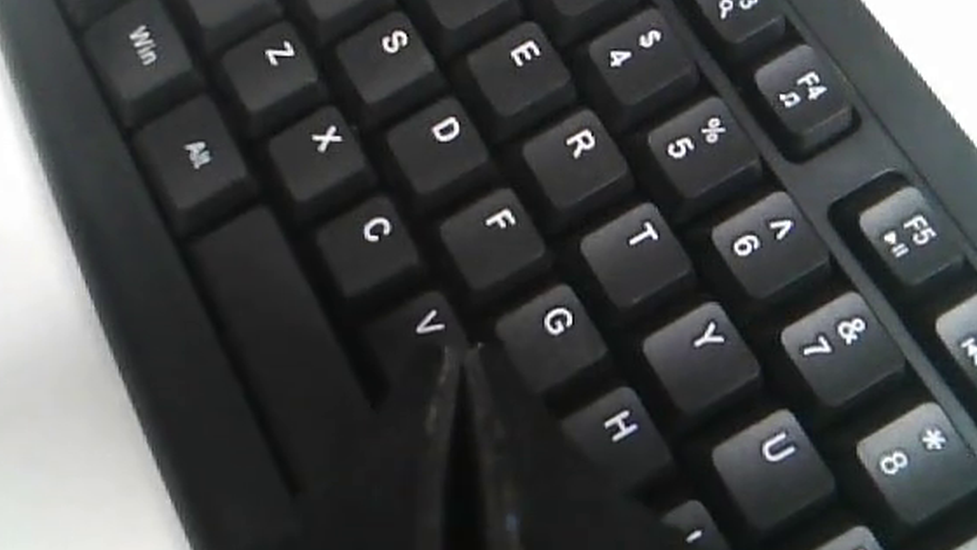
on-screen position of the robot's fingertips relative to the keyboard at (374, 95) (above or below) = below
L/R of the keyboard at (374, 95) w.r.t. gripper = left
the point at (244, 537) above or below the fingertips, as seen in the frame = below
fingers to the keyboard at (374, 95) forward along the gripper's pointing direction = 48 mm
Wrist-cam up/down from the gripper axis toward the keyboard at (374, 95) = up
